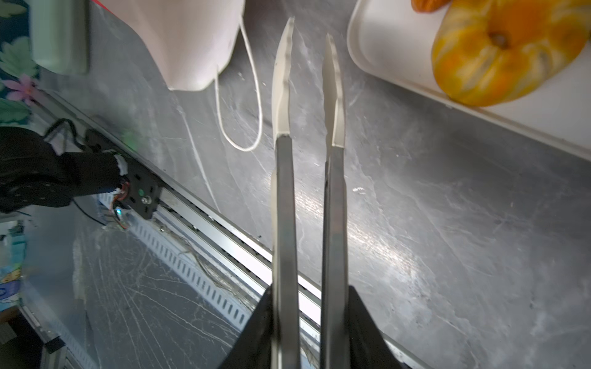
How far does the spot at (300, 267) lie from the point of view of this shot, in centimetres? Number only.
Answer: 26.6
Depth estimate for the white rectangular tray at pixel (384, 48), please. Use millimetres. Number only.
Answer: 206
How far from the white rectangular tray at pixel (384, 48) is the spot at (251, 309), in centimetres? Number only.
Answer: 34.4
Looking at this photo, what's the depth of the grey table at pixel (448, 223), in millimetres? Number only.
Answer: 205
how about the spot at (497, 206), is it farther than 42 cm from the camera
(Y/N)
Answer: N.
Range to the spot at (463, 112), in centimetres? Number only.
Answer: 19.1
